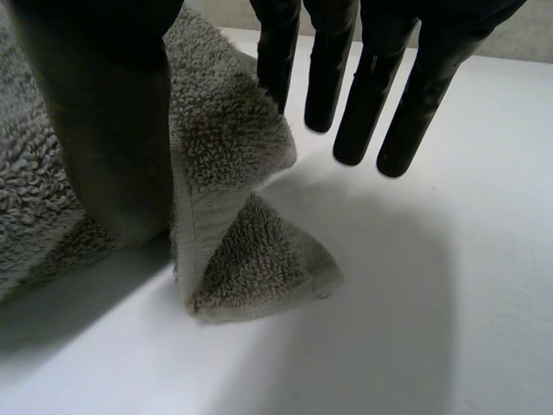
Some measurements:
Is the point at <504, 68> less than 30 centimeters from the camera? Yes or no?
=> No
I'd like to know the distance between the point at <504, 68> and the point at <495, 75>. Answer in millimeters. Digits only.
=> 64
